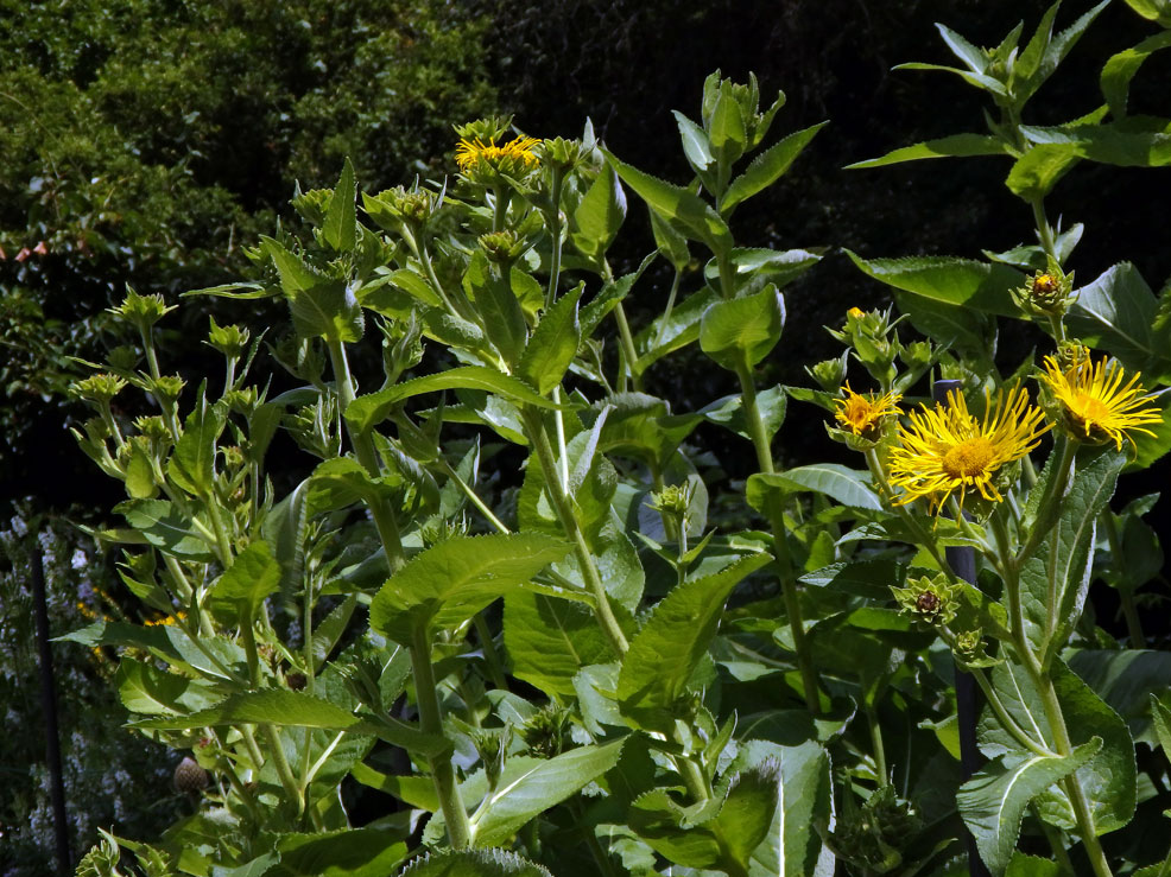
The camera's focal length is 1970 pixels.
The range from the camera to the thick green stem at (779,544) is 1.20 m.
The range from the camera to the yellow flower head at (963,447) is 0.89 m.
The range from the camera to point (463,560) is 0.85 m.
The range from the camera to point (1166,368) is 1.09 m.
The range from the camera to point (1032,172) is 1.16 m.
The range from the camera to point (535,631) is 1.07 m.
